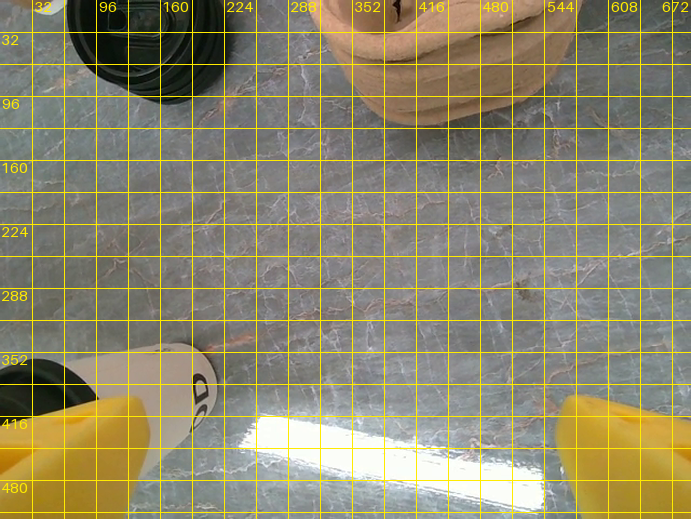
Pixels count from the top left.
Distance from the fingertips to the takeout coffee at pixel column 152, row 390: 18.2 centimeters.
